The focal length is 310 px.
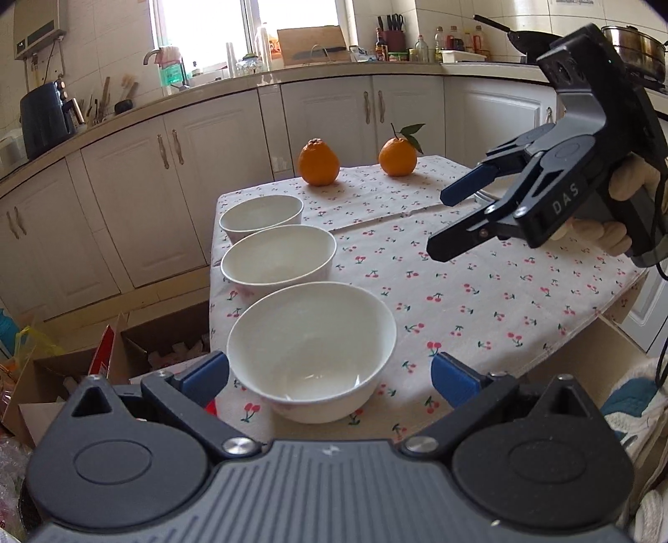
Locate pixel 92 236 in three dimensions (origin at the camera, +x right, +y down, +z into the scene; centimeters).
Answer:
(-102.5, -19.1, 104.6)

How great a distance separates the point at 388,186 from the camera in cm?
57.5

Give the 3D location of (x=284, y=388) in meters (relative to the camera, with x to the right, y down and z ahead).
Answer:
(-0.036, 0.082, 0.227)

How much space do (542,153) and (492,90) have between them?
1141 mm

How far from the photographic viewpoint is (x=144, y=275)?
123.3cm

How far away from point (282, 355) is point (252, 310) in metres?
0.041

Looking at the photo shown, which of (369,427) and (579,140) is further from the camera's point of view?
(369,427)

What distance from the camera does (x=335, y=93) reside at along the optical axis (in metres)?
1.096

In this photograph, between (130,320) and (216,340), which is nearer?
(216,340)

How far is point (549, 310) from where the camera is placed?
25.4 cm

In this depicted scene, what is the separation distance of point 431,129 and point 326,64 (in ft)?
1.968

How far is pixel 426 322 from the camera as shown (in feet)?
0.891

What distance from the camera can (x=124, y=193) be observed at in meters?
1.018

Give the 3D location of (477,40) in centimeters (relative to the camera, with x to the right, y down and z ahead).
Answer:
(83.0, -135.7, 121.6)

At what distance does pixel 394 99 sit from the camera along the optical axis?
117.3cm

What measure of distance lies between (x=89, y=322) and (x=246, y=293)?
1498mm

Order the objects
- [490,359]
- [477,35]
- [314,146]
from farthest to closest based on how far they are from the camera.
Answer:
1. [477,35]
2. [314,146]
3. [490,359]

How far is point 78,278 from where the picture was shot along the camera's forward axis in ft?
3.619

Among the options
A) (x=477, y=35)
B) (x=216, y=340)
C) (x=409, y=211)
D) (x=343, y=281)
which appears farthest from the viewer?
(x=477, y=35)

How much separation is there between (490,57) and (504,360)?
187.3cm

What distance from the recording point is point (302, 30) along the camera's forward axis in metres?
1.261

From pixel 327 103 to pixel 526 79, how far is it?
2.544 feet
